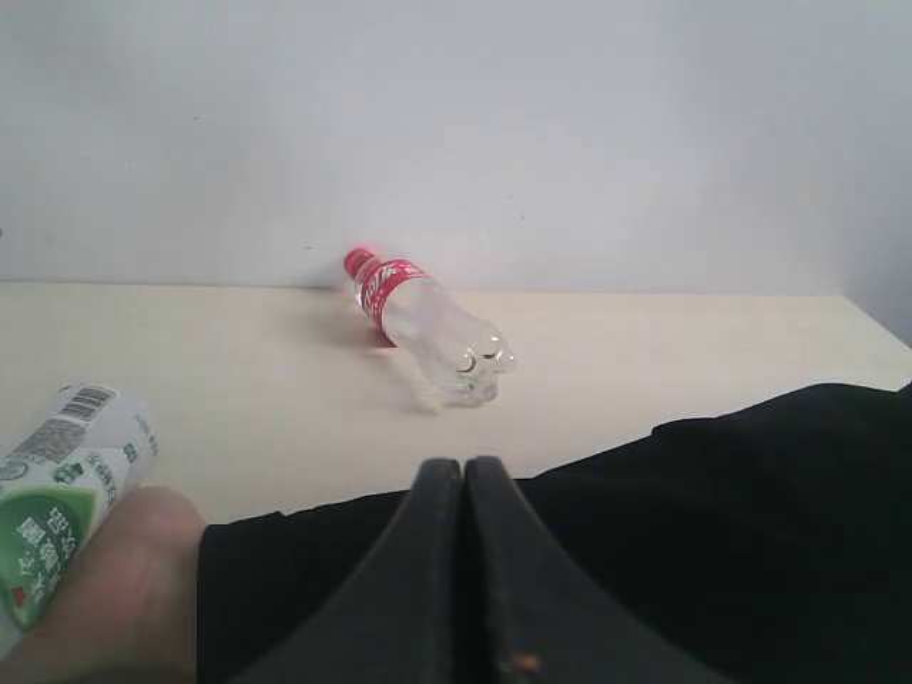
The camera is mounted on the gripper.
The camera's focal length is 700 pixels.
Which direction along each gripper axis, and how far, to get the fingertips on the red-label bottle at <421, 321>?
Left: 23 mm; down: 127 mm; forward: 424 mm

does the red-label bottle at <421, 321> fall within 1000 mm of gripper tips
Yes

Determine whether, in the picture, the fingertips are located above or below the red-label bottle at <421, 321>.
Below

